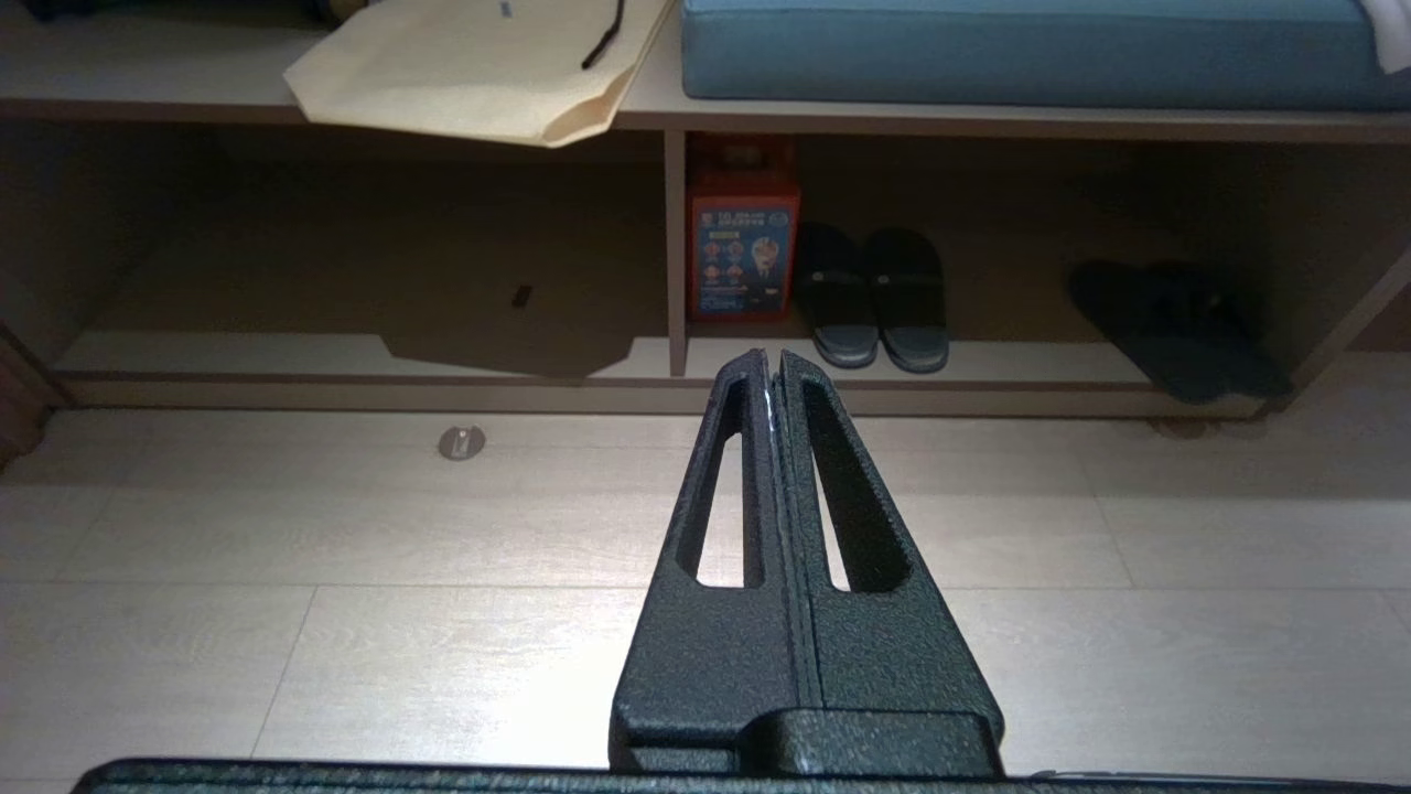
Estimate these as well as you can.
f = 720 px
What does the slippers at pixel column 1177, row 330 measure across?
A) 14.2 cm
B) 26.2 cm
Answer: B
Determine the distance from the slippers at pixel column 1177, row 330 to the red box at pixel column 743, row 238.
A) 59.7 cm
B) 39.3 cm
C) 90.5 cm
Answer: A
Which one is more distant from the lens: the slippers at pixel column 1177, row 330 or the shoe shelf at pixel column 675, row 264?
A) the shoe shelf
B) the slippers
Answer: B
